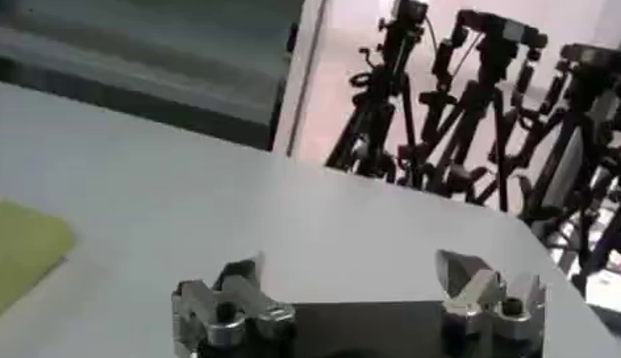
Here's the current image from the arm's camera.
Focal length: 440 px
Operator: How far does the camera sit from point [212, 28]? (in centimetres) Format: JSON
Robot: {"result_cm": 133.9}
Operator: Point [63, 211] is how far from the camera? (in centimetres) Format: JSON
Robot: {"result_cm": 37.6}
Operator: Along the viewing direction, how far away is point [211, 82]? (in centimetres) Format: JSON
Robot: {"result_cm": 115.6}
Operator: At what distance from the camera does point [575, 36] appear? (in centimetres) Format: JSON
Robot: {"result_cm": 143.7}
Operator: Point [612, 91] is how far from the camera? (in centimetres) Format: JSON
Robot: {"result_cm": 108.2}
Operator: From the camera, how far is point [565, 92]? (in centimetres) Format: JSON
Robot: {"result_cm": 115.9}
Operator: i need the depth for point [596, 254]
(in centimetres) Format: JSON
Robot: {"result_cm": 121.6}
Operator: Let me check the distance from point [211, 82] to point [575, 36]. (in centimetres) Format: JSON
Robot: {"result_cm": 124.1}
